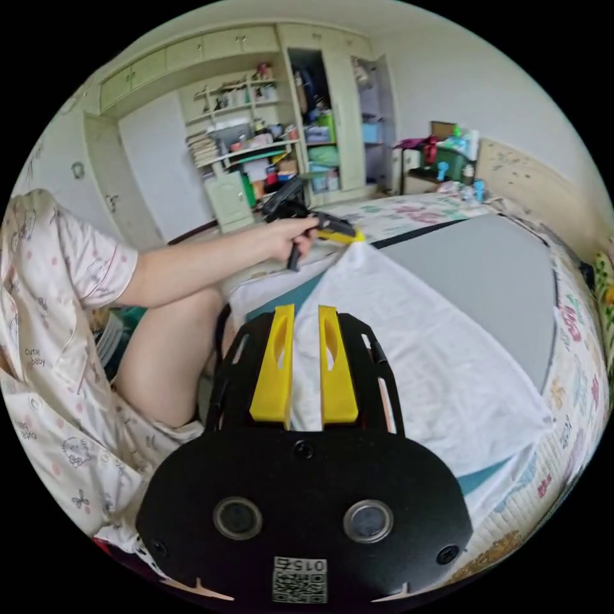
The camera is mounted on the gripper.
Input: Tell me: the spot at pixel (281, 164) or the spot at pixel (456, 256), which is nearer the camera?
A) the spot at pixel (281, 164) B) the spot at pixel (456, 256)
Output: B)
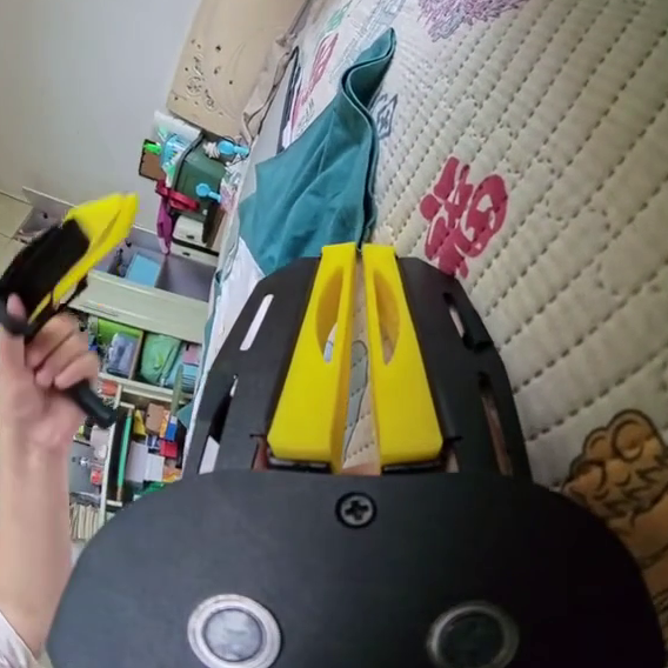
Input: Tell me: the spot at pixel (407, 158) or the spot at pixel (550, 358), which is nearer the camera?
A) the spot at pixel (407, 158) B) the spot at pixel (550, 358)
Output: B)
